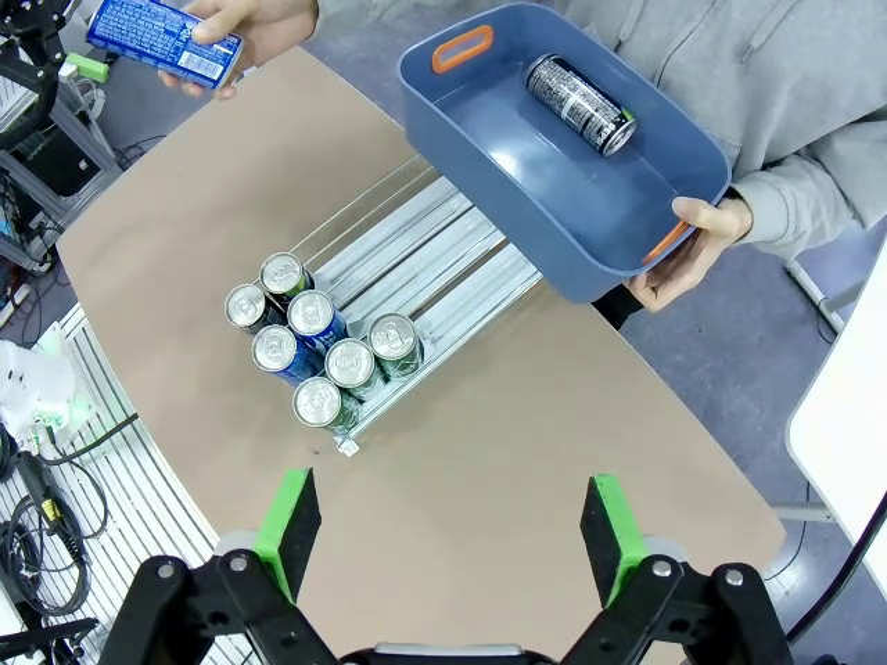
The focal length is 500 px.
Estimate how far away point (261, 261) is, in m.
0.693
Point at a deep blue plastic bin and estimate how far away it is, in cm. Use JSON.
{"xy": [586, 215], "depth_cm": 45.9}
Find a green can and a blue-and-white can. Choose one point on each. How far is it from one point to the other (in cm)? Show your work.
Green can: pixel (395, 342), depth ≈ 51.4 cm
Blue-and-white can: pixel (315, 319), depth ≈ 52.2 cm
Gap across the image ≈ 9.2 cm
Depth gap = 52.2 − 51.4 = 0.8 cm
Straight-line distance = √(gap across the image² + depth gap²) = √(9.2² + 0.8²) = 9.2 cm
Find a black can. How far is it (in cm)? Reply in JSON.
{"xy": [556, 83], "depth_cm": 44.1}
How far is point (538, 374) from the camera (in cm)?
64.9
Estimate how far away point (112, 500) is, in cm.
73.3
